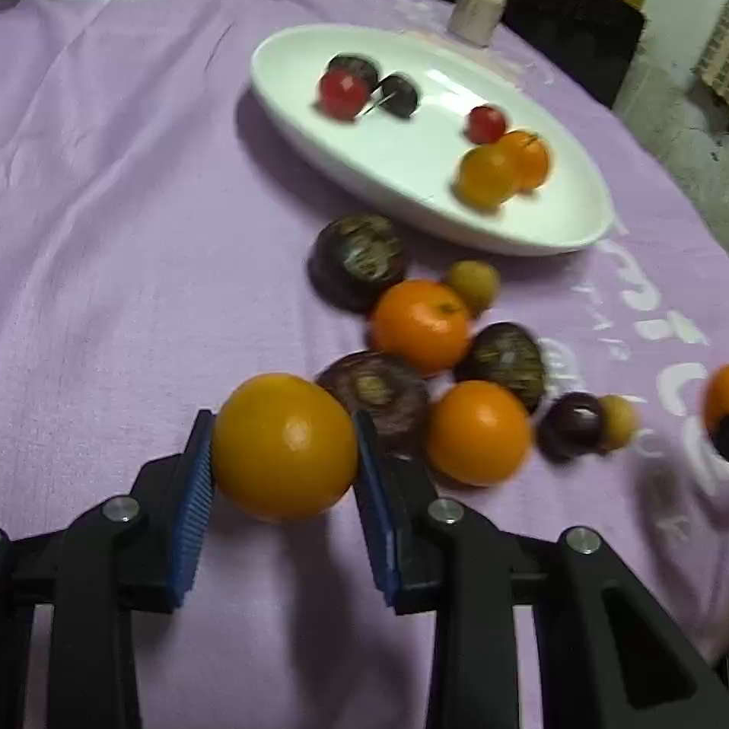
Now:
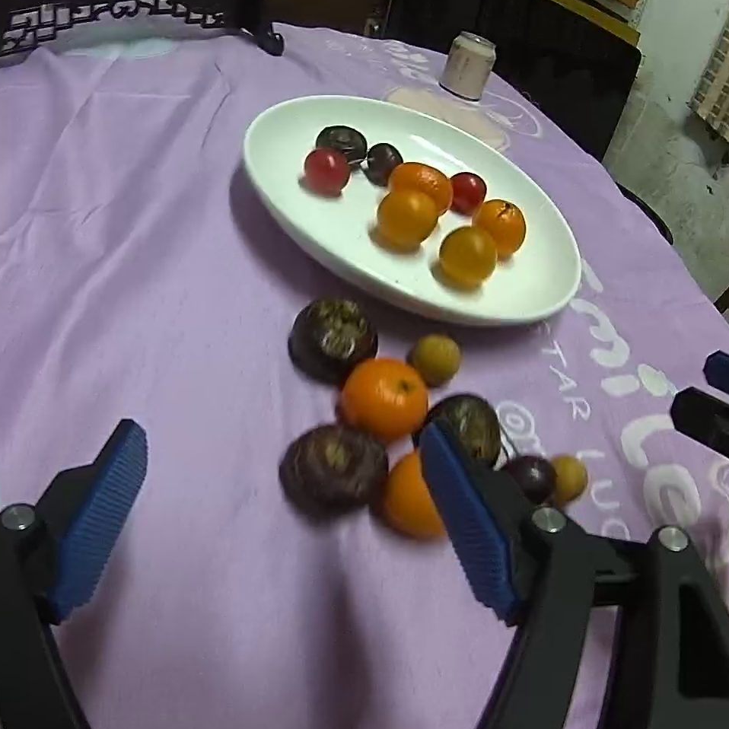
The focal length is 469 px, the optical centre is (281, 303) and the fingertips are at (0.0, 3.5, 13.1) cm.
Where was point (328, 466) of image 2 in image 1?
[363, 402]
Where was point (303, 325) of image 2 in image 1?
[324, 244]
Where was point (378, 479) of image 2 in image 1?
[421, 416]
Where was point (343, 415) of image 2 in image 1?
[374, 344]
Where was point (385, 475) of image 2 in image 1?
[427, 412]
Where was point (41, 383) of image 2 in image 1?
[21, 313]
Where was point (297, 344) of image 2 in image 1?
[317, 266]
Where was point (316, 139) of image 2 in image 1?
[328, 66]
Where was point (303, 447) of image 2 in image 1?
[332, 380]
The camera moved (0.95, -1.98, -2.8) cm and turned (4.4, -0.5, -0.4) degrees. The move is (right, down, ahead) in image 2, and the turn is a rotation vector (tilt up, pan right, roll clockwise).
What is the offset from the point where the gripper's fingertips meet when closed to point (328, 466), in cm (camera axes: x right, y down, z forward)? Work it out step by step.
In image 1: (363, 402)
Lens distortion: small
With the camera's turn undone = (363, 402) rotated by (-4.4, 0.5, 0.4) degrees = (368, 441)
Shift in x = 368 - 328 = 40 px
Pixels from centre = 368 - 281 = 87 px
Depth = (focal length · move right - pixels from centre · move ahead) / shift = (469 · 0.95 - 87 · (-2.8)) / 40 = (445.55 - (-243.6)) / 40 = 689.15 / 40 = 17.2 cm
Right of the camera ≈ 1.8 cm
Down from the camera ≈ 6.3 cm
Offset = (right, down, depth) - fingertips = (1.8, 6.3, 17.2) - (0.0, 3.5, 13.1) = (1.8, 2.8, 4.1) cm
Would closing now pinch that exact spot? no
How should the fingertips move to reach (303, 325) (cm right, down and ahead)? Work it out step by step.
In image 1: (324, 244)
Lens distortion: small
With the camera's turn undone = (324, 244) rotated by (-4.4, 0.5, 0.4) degrees = (328, 281)
Shift in y = 281 - 325 = -44 px
Pixels from centre = 281 - 303 = -22 px
Depth = (focal length · move down - pixels from centre · move ahead) / shift = (469 · (-1.98) - (-22) · (-2.8)) / (-44) = (-928.62 - 61.6) / (-44) = -990.22 / (-44) = 22.5 cm
Right of the camera = (x - centre x) · depth / focal length = (303 - 281) · 22.5 / 469 = 1.1 cm
Down from the camera = (y - centre y) · depth / focal length = (325 - 303) · 22.5 / 469 = 1.1 cm
Offset = (right, down, depth) - fingertips = (1.1, 1.1, 22.5) - (0.0, 3.5, 13.1) = (1.1, -2.4, 9.4) cm
Would closing now pinch that exact spot? no
